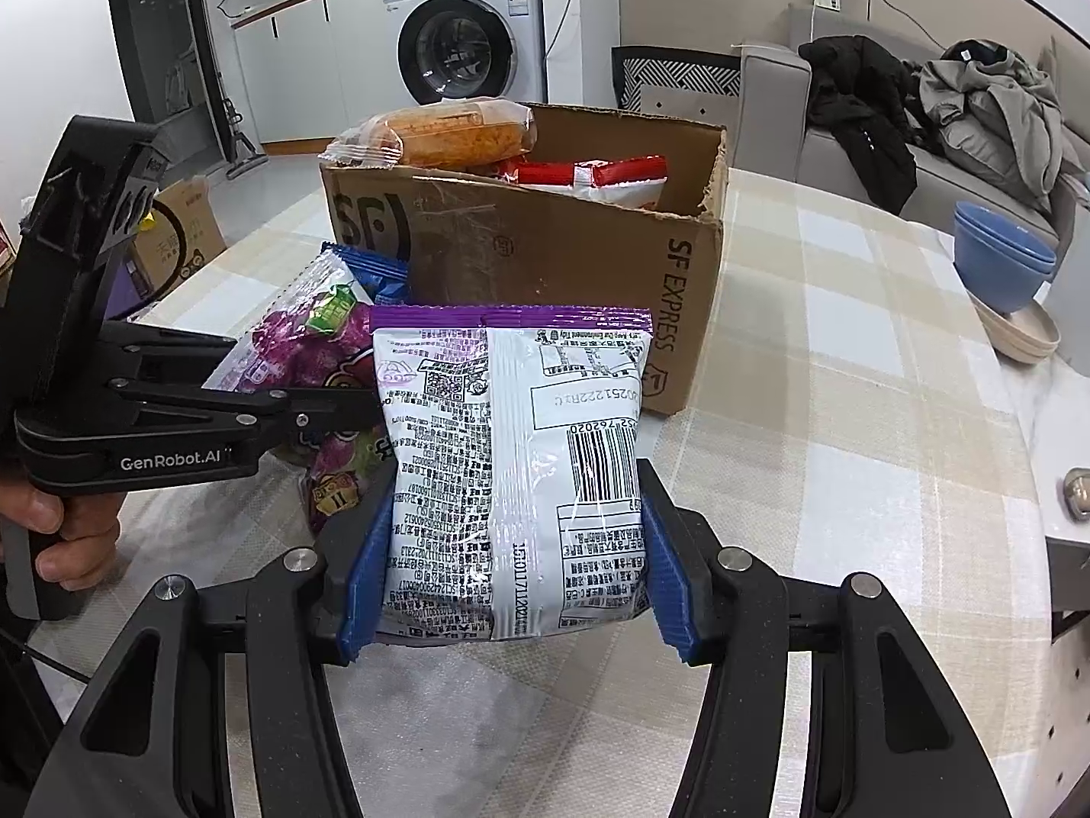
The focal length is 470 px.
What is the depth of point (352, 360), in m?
0.18
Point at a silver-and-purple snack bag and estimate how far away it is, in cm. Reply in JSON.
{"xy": [517, 474], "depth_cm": 10.4}
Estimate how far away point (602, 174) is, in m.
0.26
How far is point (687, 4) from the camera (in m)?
1.70
